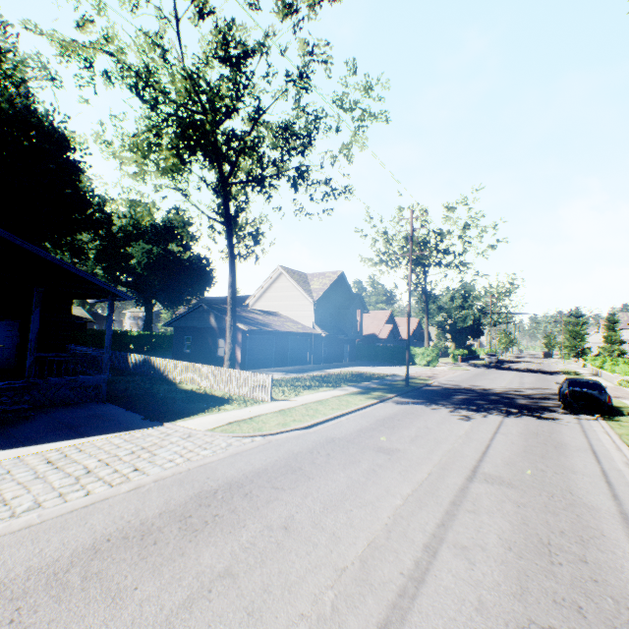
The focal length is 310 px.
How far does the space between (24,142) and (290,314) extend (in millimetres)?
31944

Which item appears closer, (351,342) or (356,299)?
(356,299)

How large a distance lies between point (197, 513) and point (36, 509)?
270 centimetres

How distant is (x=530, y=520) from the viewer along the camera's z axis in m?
5.83

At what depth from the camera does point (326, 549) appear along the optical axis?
15.6ft

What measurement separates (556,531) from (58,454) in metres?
10.8

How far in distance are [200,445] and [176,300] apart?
177 ft

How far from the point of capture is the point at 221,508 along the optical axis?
18.7 feet

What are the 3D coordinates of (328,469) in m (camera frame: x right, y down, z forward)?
(0.35, 3.76, 7.64)

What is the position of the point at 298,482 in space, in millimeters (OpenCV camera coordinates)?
(-356, 3678, 6902)

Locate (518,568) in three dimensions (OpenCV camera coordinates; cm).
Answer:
(295, 368, 455)

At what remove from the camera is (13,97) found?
2569 cm

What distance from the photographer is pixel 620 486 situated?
24.8 ft

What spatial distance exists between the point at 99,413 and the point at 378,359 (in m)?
35.5

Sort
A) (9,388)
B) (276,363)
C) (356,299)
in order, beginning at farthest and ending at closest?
(356,299) → (276,363) → (9,388)

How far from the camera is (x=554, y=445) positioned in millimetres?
10367

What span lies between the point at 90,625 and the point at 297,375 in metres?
21.3

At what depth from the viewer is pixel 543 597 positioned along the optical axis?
406 cm

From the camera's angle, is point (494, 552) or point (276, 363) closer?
point (494, 552)

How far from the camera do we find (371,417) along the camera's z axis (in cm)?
1297

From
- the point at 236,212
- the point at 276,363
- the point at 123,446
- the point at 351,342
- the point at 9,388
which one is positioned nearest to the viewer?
the point at 123,446

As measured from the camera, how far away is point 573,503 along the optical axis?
6582 mm
